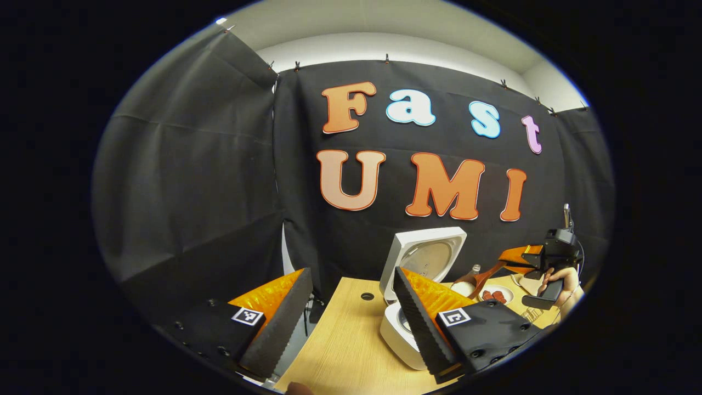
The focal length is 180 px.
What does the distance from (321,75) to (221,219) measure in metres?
0.89

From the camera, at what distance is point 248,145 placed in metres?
0.61

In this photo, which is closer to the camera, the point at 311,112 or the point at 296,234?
the point at 311,112

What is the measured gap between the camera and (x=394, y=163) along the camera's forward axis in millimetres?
703

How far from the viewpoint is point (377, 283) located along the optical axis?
764 millimetres

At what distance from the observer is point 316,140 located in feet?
2.53

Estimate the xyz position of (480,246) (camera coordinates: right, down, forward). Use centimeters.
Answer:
(61.7, 25.4, 65.6)

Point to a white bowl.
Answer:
(463, 288)

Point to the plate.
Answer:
[497,295]

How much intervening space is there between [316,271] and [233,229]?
1.935 ft

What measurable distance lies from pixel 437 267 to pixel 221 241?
67.3cm

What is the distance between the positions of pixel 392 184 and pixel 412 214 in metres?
0.17

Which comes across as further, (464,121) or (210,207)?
(464,121)

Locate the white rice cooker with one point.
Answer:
(397, 332)

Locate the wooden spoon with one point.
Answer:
[483,277]

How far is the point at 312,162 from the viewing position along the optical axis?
0.81 meters

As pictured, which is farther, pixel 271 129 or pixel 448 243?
pixel 271 129

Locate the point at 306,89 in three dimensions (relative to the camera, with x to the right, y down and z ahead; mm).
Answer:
(-239, -648, 712)

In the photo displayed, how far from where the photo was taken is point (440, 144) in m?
0.64

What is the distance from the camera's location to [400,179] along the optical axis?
708 millimetres

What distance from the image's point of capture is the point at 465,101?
1.864ft
